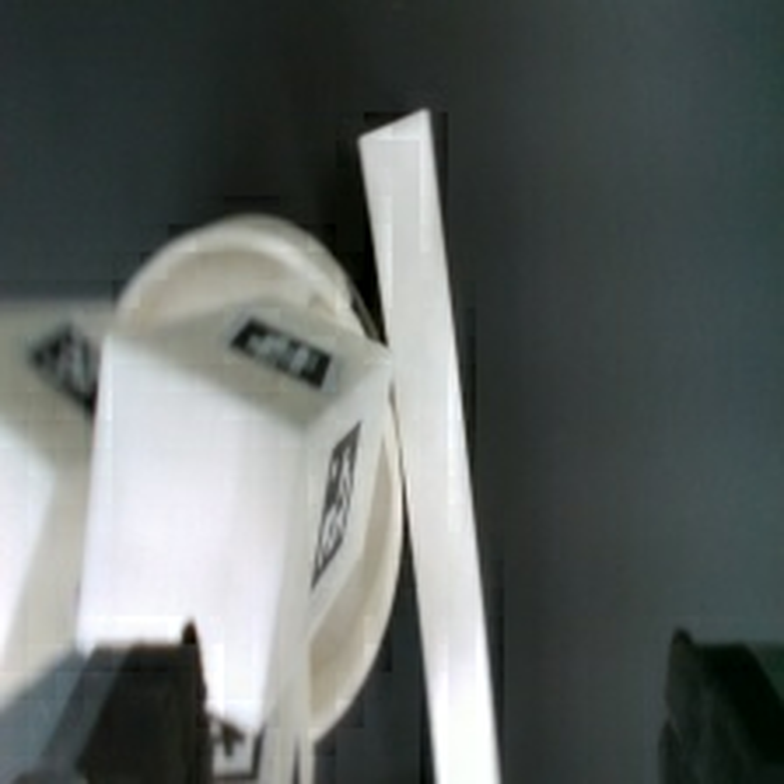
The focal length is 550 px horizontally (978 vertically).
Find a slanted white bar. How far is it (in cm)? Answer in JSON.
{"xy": [397, 166], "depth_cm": 16.3}
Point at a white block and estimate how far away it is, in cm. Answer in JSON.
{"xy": [239, 446], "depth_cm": 9.9}
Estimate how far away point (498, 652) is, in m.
0.219
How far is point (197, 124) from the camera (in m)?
0.188
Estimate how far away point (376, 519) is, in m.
0.190
